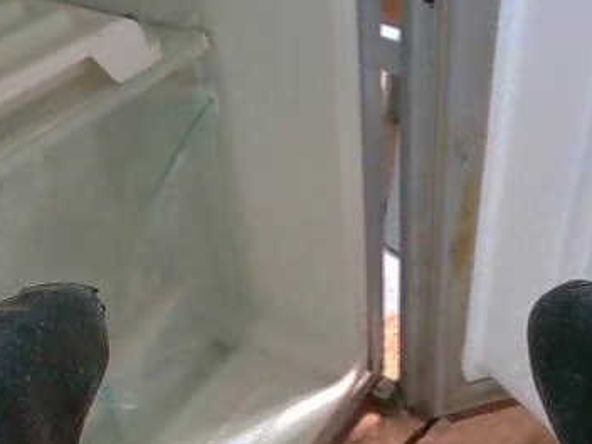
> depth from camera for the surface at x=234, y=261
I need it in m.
0.455
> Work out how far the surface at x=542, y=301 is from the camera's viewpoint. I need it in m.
0.102
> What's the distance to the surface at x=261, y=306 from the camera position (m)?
0.475
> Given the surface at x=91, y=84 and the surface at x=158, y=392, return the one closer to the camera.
surface at x=91, y=84
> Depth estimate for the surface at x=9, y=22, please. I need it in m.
0.320
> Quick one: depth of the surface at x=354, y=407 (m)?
0.465
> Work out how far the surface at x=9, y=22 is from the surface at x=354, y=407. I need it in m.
0.316
